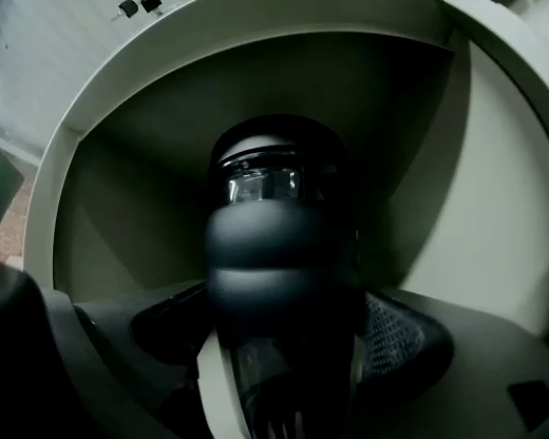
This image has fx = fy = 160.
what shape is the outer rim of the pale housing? rounded, like an arch
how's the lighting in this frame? dim, with heavy shadows
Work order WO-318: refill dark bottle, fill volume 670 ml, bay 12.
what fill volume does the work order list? The work order lists a fill volume of 670 ml.
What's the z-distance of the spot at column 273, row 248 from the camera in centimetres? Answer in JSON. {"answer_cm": 7.4}
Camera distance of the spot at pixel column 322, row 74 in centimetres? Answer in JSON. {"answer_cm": 7.5}
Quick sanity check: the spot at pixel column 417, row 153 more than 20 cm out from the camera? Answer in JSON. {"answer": false}
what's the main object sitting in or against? a pale, curved-walled enclosure
